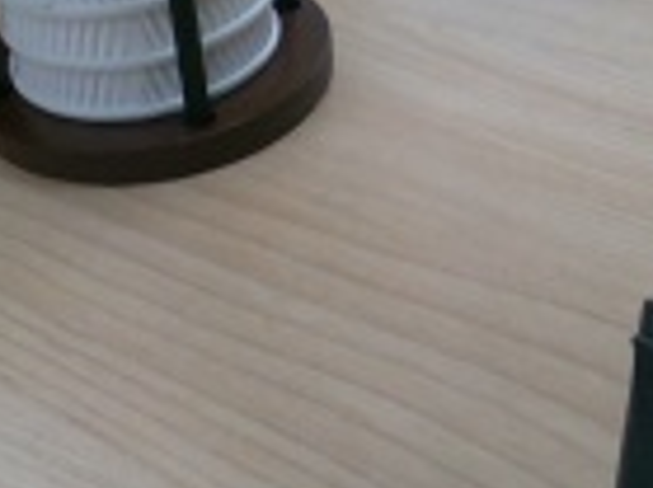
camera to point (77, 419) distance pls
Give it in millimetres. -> 201 mm
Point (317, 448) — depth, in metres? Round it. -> 0.19 m
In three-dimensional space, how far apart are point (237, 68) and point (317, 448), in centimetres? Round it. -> 11 cm
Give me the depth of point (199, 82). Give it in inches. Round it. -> 10 in
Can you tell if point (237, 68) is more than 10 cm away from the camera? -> yes
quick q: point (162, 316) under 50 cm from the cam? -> yes
